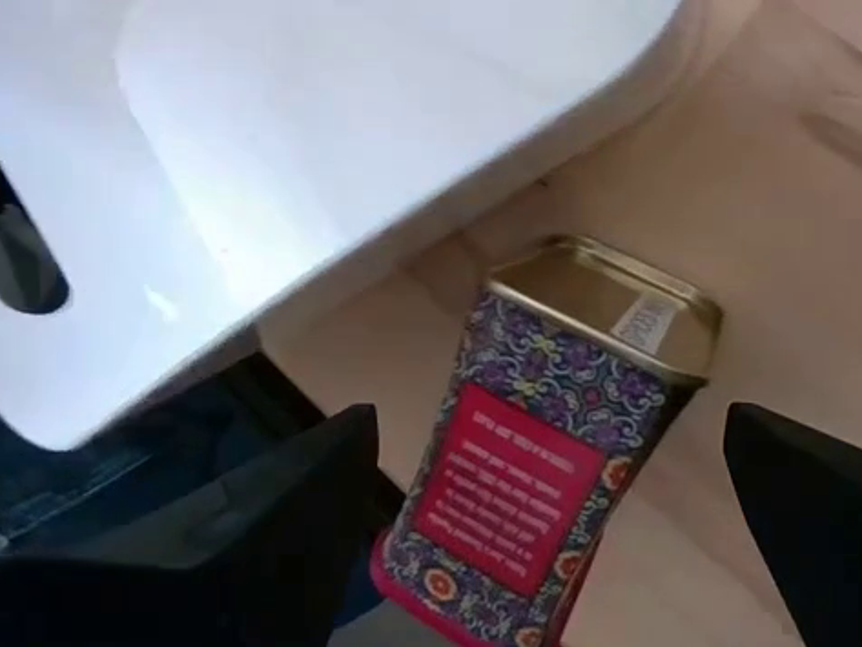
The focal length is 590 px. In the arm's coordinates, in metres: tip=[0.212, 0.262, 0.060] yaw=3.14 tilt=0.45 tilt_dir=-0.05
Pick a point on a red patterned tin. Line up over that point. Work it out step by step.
Red patterned tin: pixel (545, 458)
Spot straight below the gripper: (565, 430)
Error right in the picture ≈ -0.002 m
Error up in the picture ≈ -0.005 m
Picture right, in the arm's axes = (cos(yaw), sin(yaw)) = (cos(3.14), sin(3.14)) = (-1.000, 0.002)
Picture up, in the arm's axes = (-sin(yaw), cos(yaw)) = (-0.002, -1.000)
Move = error right × picture right + error up × picture up = -0.002 × (-1.000, 0.002) + (-0.005) × (-0.002, -1.000) = (0.002, 0.005) m
New position = tip + move = (0.212, 0.262) + (0.002, 0.005) = (0.214, 0.267) m
Length of the move = √(0.002² + 0.005²) = 0.005 m
Lined up already (within 0.02 m)? 0.005 < 0.02, so yes
